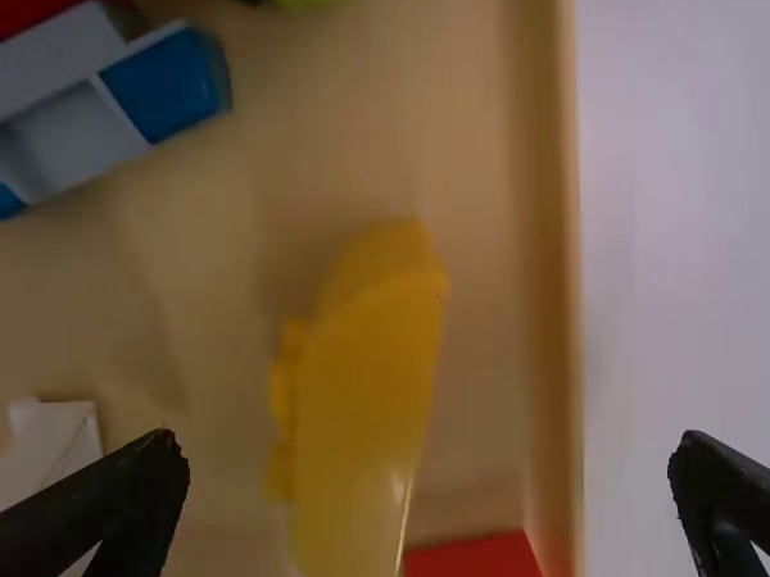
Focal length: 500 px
After a pan to centre the tray near (555,221) that goes twice as far as needed, on which side of centre does the tray near (555,221) end up, left or right?
a: right
b: left

b

Which side of the image centre is crowded by the tray near (555,221), left or right?
a: right
b: left

a

